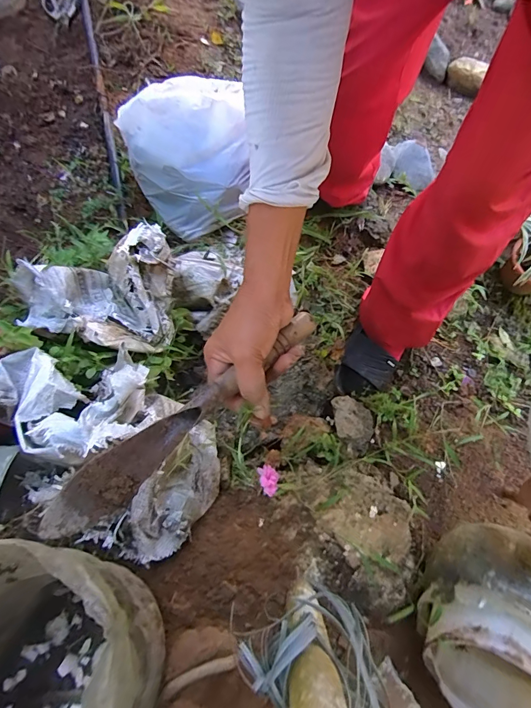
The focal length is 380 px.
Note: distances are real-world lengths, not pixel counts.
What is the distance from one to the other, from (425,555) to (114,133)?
111.2 cm

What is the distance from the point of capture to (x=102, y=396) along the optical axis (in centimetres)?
58.6

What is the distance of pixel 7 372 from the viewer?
54.3 cm

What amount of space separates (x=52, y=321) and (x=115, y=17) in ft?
3.252

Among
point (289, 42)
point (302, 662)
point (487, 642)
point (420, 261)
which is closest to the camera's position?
point (289, 42)

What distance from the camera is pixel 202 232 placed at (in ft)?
2.625

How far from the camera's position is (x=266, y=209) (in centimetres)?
31.9

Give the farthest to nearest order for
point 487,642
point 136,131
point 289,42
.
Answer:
point 136,131 → point 487,642 → point 289,42

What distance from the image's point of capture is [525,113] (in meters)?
0.342

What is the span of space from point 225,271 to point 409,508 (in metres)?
0.536

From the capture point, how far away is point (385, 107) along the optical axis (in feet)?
1.767

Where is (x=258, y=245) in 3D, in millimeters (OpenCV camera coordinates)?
(-5, -98, 327)

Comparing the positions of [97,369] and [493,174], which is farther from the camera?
[97,369]

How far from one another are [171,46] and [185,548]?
1286mm

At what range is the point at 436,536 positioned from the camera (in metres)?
0.633

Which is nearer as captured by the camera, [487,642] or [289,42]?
[289,42]

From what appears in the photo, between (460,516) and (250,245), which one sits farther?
(460,516)

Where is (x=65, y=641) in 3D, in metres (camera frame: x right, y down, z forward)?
(-0.235, 0.336, 0.494)

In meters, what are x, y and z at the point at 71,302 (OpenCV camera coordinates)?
(-0.325, -0.090, 0.639)

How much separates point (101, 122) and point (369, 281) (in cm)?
77.7

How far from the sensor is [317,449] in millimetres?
674

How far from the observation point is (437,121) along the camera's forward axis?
3.466ft

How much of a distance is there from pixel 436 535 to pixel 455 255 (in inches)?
17.54
